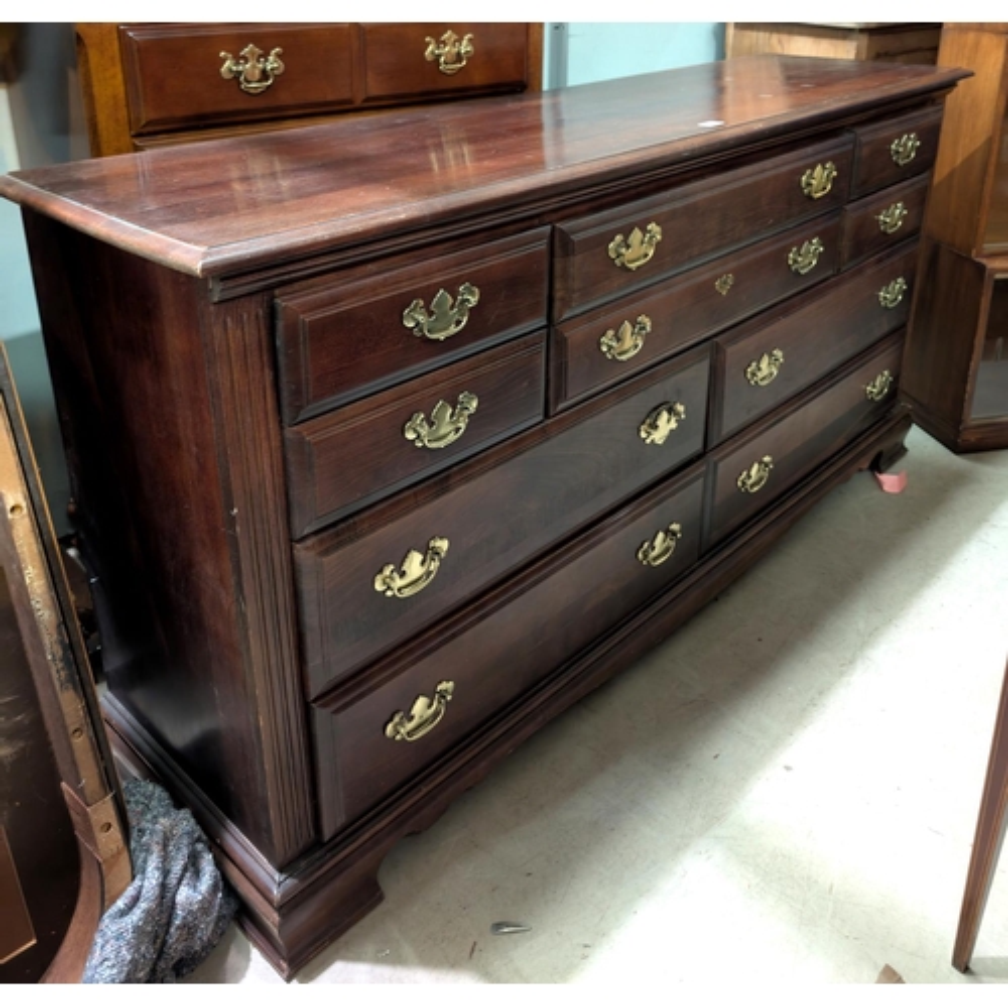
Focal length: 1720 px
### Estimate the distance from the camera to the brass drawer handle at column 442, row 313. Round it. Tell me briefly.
Looks like 2.2 m.

